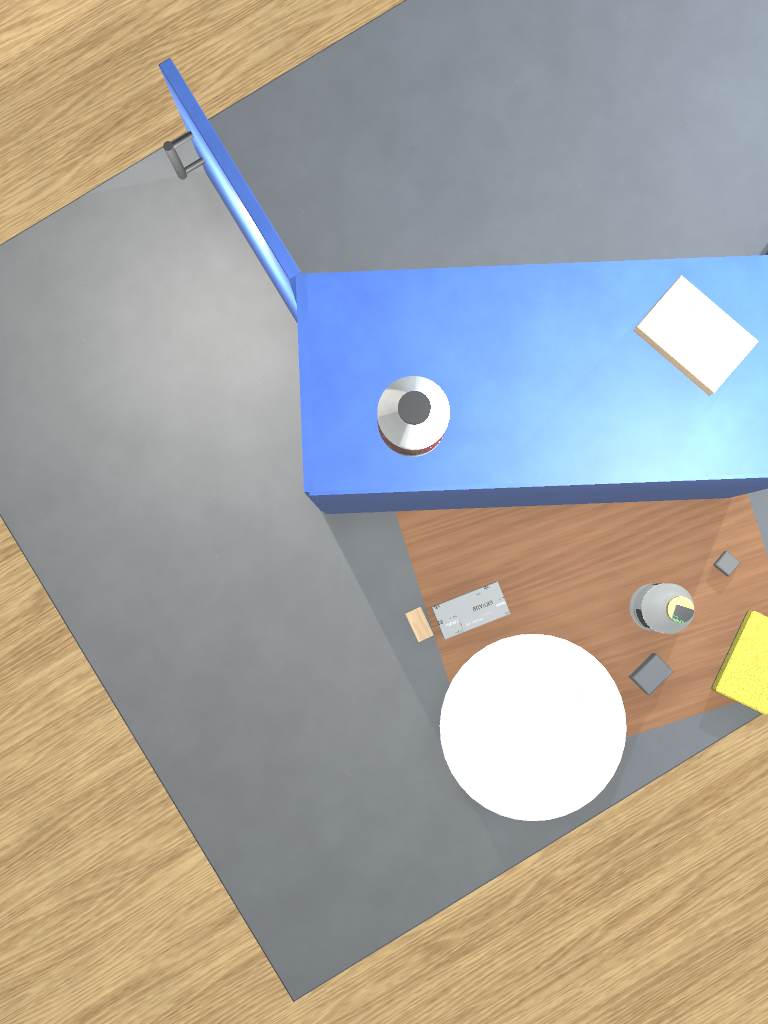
the bottle located at <413, 416> camera distance: 5.8 feet
camera depth of the box located at <470, 610>: 8.0 feet
the spot at <528, 651> depth: 8.0 feet
depth to the spot at <643, 497>: 7.6 feet
the spot at <477, 395> compared to the spot at <744, 252>, nearer: the spot at <477, 395>
